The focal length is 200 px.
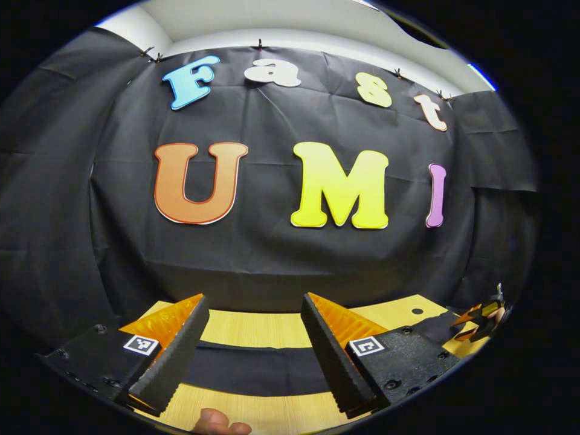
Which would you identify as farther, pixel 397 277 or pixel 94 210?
pixel 397 277

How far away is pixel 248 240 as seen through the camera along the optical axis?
55.6 centimetres

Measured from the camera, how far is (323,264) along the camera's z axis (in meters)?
0.603

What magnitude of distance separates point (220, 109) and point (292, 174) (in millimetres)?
369

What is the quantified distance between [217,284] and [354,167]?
62.4 centimetres

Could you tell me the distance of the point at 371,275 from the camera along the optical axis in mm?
639

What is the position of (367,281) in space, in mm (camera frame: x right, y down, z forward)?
(293, 260, 641)

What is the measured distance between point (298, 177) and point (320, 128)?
219mm

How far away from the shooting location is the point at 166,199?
1.687 ft

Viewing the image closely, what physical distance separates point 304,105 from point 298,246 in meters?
0.548

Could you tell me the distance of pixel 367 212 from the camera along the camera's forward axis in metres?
0.616

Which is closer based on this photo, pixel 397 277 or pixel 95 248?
pixel 95 248

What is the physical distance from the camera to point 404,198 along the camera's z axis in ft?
2.051

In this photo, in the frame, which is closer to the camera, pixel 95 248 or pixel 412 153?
pixel 95 248

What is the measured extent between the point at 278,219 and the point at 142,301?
64.0cm

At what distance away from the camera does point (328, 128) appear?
597 mm

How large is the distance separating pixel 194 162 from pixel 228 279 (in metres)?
0.439

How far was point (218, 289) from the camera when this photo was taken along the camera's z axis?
1.825 ft

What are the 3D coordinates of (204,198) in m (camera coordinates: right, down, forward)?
(-0.257, -0.068, 0.543)

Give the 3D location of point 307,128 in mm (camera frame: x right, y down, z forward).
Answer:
(68, -334, 585)

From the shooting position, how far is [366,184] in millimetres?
609
